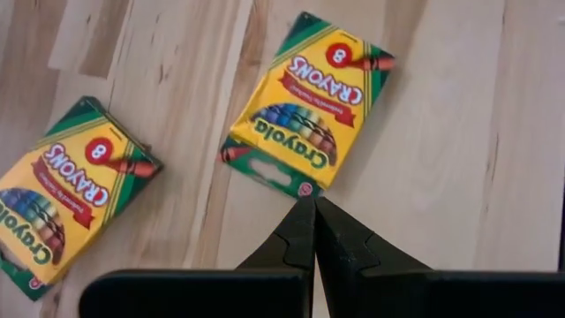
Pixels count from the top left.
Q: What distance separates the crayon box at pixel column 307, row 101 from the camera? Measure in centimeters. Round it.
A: 18
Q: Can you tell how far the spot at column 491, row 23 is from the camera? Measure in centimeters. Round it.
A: 21
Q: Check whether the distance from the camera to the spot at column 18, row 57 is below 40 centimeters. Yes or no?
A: yes
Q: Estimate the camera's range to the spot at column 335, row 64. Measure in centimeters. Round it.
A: 19
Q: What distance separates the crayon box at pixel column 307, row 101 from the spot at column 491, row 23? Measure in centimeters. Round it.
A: 15
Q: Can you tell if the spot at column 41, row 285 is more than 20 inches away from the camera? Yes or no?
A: no
